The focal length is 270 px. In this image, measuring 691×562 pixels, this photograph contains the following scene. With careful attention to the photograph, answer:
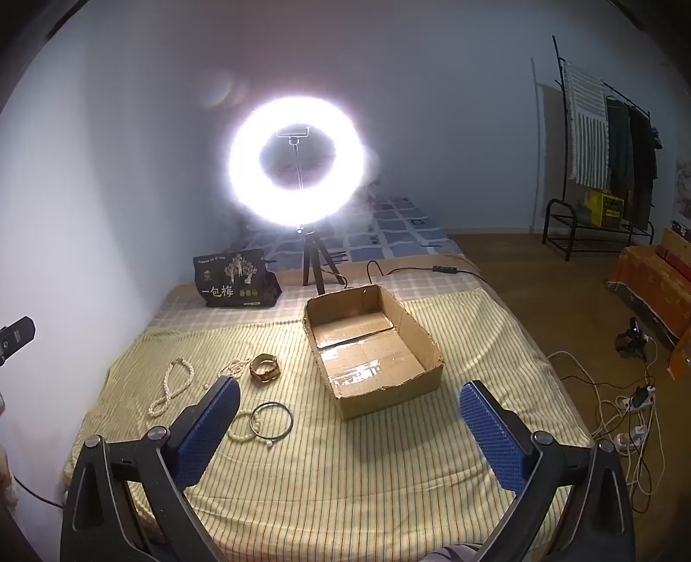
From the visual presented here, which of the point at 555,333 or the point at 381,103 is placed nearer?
the point at 555,333

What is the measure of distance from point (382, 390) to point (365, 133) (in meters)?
1.713

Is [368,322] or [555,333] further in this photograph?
[555,333]

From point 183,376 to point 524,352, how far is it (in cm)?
67.5

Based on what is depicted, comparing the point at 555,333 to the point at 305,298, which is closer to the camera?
the point at 305,298

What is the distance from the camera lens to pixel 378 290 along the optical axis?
1.846 feet

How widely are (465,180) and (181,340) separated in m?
1.970

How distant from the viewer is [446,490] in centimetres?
25.0

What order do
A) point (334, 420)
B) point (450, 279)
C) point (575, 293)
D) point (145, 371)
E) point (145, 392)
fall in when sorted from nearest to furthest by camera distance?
point (334, 420)
point (145, 392)
point (145, 371)
point (450, 279)
point (575, 293)

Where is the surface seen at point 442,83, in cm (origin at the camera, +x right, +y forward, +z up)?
(65.0, 128.1, 148.3)

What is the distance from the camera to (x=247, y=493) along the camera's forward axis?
26.7 cm

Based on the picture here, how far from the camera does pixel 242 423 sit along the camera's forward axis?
369 millimetres

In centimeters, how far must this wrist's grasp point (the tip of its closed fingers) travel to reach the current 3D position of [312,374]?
33.7

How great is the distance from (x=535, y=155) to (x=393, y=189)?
1.265 meters

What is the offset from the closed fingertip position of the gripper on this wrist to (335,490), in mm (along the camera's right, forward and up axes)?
(-17, 143, -202)

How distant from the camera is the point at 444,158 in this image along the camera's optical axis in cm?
160.3

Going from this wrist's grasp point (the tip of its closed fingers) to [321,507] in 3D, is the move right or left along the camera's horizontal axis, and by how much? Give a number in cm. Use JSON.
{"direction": "left", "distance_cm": 3.3}

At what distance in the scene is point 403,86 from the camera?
4.317 feet

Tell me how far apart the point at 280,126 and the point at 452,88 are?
1.637 metres

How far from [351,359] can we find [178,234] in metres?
0.810

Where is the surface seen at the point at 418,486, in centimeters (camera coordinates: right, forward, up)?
(8.8, 26.2, -23.1)

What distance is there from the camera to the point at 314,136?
18.86 inches

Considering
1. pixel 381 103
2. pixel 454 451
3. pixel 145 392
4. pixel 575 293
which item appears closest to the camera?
pixel 454 451

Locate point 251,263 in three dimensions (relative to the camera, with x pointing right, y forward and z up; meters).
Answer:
(-0.237, 0.619, 0.092)

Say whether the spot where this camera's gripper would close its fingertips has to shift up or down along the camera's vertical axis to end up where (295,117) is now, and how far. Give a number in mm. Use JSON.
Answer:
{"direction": "up", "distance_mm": 408}

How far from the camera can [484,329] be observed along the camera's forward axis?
482mm

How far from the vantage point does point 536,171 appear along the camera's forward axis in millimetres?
1563
